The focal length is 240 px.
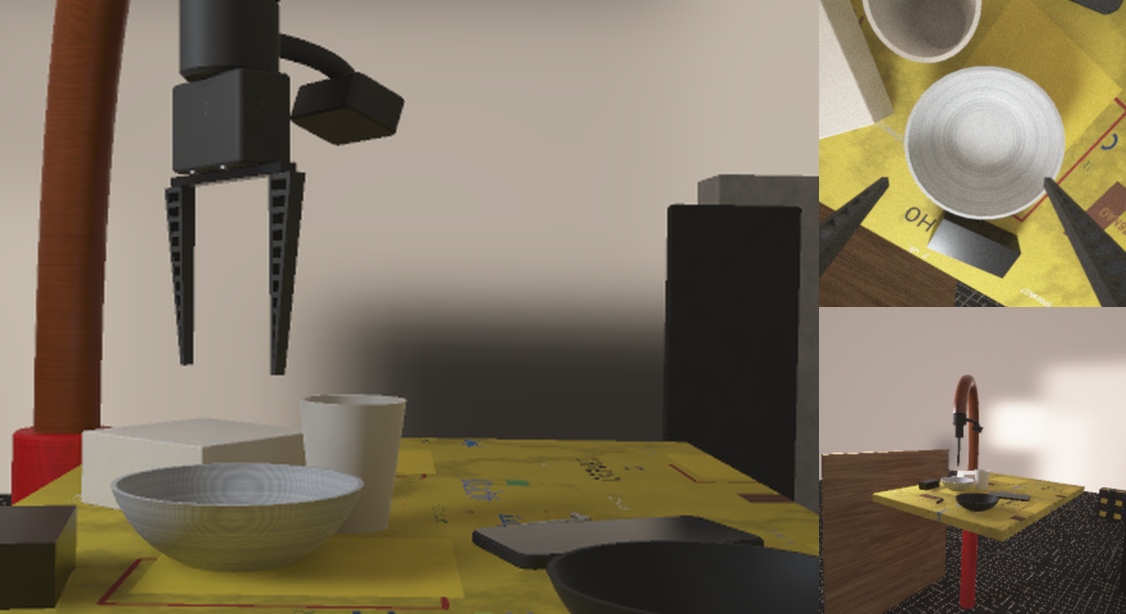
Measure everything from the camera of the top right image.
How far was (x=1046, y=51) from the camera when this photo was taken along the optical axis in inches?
8.67

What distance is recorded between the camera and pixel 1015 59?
0.734 feet

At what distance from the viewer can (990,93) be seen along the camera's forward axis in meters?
0.22

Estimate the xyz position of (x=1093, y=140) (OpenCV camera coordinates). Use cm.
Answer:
(12.7, -1.4, 24.6)

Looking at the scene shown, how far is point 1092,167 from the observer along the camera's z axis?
0.840 ft

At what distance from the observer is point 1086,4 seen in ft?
0.66

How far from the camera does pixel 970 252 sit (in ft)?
0.85

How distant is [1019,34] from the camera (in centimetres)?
21.7

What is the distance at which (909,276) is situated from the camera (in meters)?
0.69

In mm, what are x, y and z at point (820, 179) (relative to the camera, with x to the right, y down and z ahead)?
(-161, 27, 270)

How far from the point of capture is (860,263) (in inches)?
25.17

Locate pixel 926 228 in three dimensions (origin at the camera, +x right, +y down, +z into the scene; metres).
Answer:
(-0.053, 0.088, 0.288)
